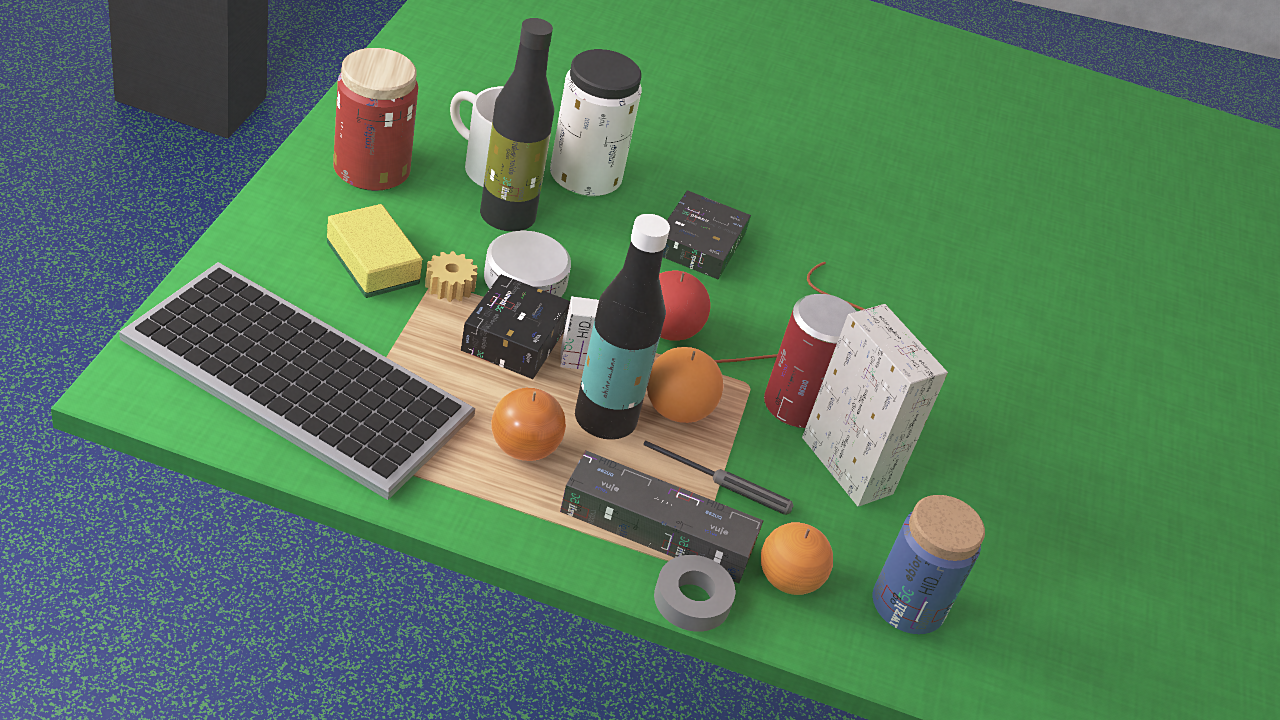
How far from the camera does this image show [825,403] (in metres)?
1.402

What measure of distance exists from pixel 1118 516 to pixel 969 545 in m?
0.294

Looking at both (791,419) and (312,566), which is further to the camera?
(312,566)

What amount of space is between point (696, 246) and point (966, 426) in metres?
0.333

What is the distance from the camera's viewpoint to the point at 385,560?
224.8 centimetres

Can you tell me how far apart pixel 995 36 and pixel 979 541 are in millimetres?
2742

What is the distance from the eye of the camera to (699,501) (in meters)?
1.314

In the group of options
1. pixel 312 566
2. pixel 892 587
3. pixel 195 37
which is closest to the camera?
pixel 892 587

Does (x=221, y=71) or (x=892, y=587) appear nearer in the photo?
(x=892, y=587)

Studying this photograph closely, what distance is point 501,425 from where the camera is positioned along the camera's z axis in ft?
4.357

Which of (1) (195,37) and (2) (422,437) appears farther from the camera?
(1) (195,37)

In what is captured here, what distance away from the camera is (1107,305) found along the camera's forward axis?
1.690 meters

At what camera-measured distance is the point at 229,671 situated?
206.6cm

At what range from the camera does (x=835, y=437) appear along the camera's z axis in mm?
1401

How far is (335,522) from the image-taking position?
1297 mm

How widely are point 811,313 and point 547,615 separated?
98.0 cm

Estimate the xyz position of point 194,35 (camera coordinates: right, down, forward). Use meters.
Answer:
(-0.811, -0.590, 2.759)

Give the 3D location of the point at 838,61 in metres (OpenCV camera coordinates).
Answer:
(0.257, -0.386, 1.963)

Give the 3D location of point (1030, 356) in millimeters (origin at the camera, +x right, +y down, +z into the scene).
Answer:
(412, -4, 1600)

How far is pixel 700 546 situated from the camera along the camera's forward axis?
1291mm

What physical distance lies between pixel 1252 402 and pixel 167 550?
1472mm

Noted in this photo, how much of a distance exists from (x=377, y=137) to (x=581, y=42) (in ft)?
1.392

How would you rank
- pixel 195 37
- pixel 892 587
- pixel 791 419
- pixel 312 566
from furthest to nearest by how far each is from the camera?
pixel 195 37 > pixel 312 566 > pixel 791 419 > pixel 892 587
